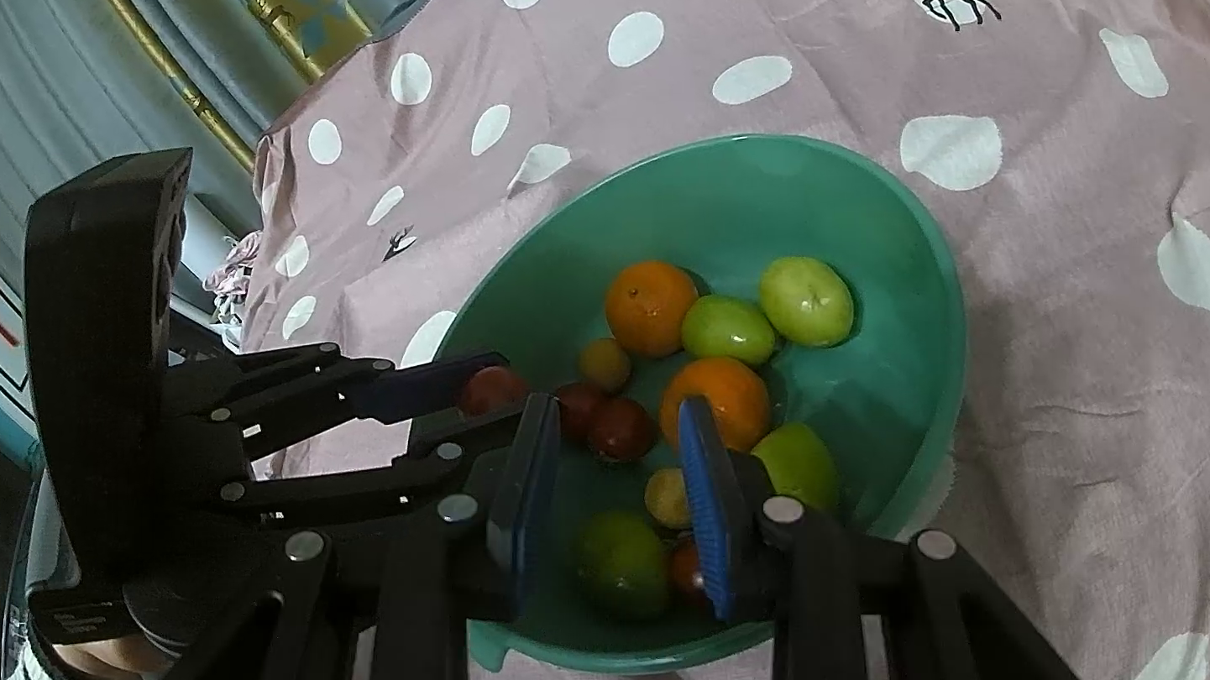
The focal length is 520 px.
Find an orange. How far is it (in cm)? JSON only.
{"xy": [649, 299], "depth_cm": 23.1}
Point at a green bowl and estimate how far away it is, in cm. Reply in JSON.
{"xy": [719, 208], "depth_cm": 23.0}
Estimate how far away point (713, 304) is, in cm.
21.8
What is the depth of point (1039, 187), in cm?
19.0
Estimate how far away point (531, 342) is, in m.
0.250
